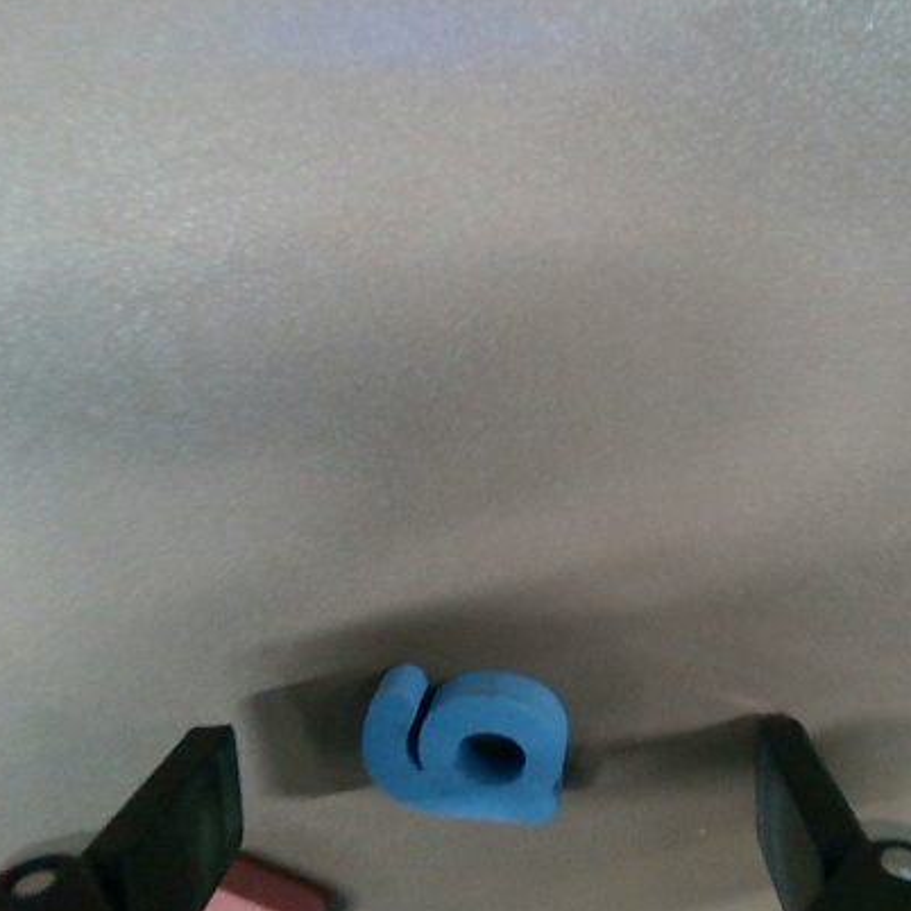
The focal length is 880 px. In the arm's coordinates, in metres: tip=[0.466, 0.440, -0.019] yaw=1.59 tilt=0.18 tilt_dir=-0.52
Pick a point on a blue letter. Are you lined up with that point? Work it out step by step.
Blue letter: pixel (465, 744)
Where the gripper would land: (500, 735)
Offset right in the picture ≈ -0.003 m
Offset up in the picture ≈ 0.010 m
Picture right, in the arm's axes = (cos(yaw), sin(yaw)) = (cos(1.59), sin(1.59)) = (-0.019, 1.000)
Picture up, in the arm's axes = (-sin(yaw), cos(yaw)) = (-1.000, -0.019)
Move = offset right * picture right + offset up * picture up = -0.003 * (-0.019, 1.000) + 0.010 * (-1.000, -0.019) = (-0.010, -0.003) m
New position = tip + move = (0.466, 0.440) + (-0.010, -0.003) = (0.456, 0.437) m
Distance to move = sqrt((-0.010)^2 + (-0.003)^2) = 0.010 m
Lined up (within 0.02 m)? 0.010 < 0.02, so yes
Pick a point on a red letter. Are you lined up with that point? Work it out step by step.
Red letter: pixel (259, 909)
Where the gripper would land: (500, 735)
Offset right in the picture ≈ -0.040 m
Offset up in the picture ≈ -0.023 m
Picture right, in the arm's axes = (cos(yaw), sin(yaw)) = (cos(1.59), sin(1.59)) = (-0.019, 1.000)
Picture up, in the arm's axes = (-sin(yaw), cos(yaw)) = (-1.000, -0.019)
Move = offset right * picture right + offset up * picture up = -0.040 * (-0.019, 1.000) + (-0.023) * (-1.000, -0.019) = (0.024, -0.040) m
New position = tip + move = (0.466, 0.440) + (0.024, -0.040) = (0.490, 0.400) m
Distance to move = sqrt(0.024^2 + (-0.040)^2) = 0.047 m
Lined up (within 0.02 m)? 0.047 >= 0.02, so no
